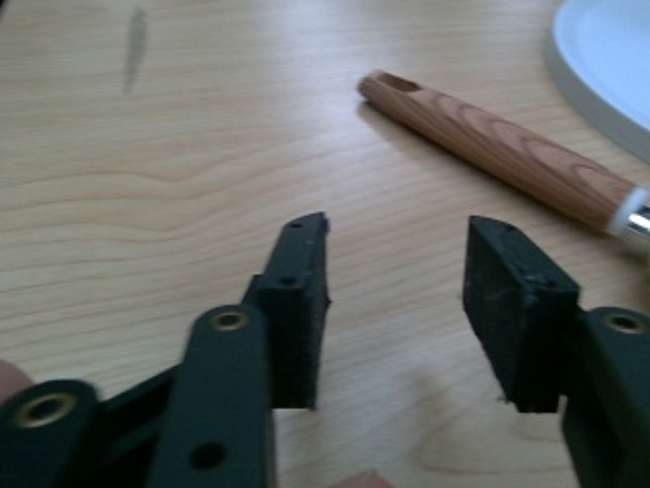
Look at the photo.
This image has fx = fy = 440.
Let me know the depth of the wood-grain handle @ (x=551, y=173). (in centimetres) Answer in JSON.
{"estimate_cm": 15}
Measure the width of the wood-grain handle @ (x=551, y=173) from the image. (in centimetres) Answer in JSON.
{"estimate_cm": 2}
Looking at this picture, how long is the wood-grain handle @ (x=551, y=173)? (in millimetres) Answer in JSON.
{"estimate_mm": 118}
